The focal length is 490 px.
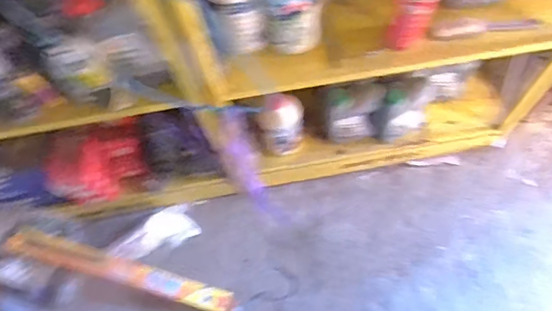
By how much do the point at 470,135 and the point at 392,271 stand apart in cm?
44.8

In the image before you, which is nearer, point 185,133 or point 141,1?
point 141,1

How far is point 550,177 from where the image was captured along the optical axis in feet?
4.46

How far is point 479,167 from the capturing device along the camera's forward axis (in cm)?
140.1

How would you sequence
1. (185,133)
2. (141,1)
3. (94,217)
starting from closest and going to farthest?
(141,1) < (185,133) < (94,217)

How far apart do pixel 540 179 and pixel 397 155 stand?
0.43 metres

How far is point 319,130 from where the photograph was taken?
1278 mm

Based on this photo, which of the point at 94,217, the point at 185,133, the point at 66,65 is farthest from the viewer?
the point at 94,217

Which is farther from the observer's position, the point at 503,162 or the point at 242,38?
the point at 503,162

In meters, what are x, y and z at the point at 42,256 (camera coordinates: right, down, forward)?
(-0.591, 0.259, 1.304)

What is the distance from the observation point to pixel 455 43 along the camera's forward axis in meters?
0.95

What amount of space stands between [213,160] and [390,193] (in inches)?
20.52

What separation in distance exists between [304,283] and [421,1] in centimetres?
84.1

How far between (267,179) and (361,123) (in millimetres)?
323

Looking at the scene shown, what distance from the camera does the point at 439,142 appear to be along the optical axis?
1.34 m

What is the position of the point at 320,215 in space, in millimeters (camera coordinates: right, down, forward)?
(136, 180, 1435)

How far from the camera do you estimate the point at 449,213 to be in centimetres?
134.3

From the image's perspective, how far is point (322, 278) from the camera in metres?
1.36

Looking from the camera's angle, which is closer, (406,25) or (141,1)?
(141,1)

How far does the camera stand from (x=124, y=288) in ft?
4.46

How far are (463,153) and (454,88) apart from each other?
28.1 centimetres

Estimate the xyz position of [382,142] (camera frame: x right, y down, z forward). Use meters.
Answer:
(0.294, -0.037, 1.313)

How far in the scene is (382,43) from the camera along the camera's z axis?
939mm
